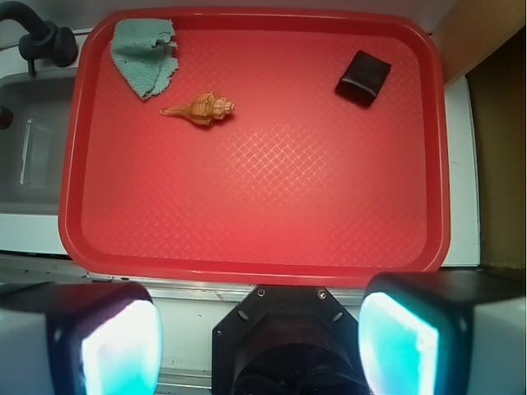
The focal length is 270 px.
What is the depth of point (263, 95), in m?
0.310
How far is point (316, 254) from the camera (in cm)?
29.5
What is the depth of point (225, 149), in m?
0.305
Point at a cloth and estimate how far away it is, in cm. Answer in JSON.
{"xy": [145, 54], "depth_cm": 30.2}
